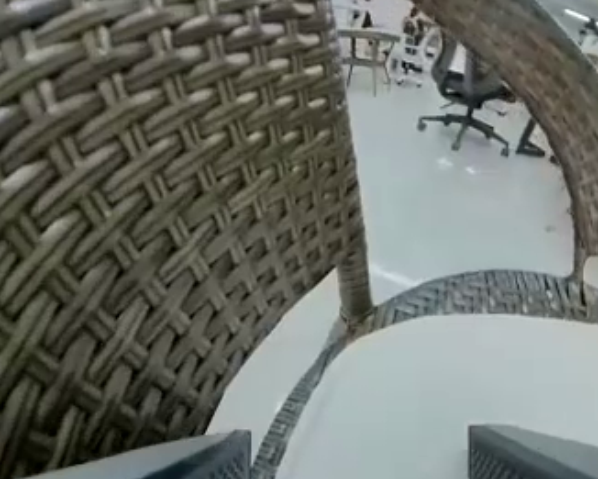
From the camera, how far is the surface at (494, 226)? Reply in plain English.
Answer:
In camera coordinates, the surface at (494, 226) has a depth of 35.7in.
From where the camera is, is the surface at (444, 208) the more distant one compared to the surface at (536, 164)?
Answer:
no
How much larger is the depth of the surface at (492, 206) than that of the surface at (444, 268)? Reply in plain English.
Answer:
In this image, the surface at (492, 206) is behind the surface at (444, 268) by roughly 9.9in.
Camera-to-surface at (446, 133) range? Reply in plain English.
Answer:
Measured from the camera, the surface at (446, 133) is 71.2in away.
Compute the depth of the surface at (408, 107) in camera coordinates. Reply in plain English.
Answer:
The camera is separated from the surface at (408, 107) by 95.8in.
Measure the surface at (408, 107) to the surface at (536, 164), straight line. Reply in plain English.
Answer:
A straight line from the surface at (408, 107) to the surface at (536, 164) would be 53.5in long.
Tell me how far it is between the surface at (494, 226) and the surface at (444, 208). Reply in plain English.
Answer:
The vector from the surface at (494, 226) to the surface at (444, 208) has a length of 8.3in.
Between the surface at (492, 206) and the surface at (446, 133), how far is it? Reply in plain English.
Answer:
Measured point to point, the surface at (446, 133) and the surface at (492, 206) are 41.0in apart.
